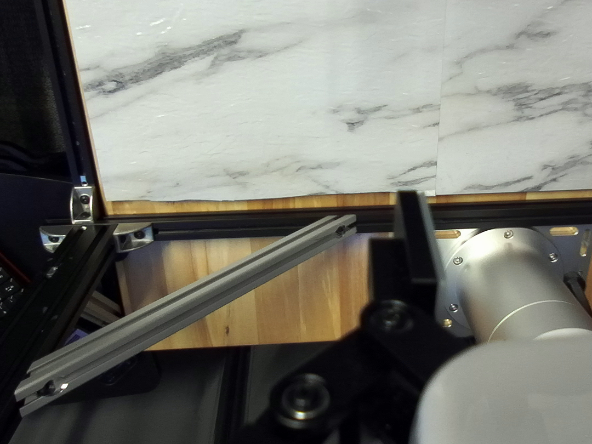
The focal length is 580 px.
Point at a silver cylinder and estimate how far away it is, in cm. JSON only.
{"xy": [520, 304], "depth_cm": 46.4}
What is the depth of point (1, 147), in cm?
135.7
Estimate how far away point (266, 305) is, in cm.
59.7
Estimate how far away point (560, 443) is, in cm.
6.4
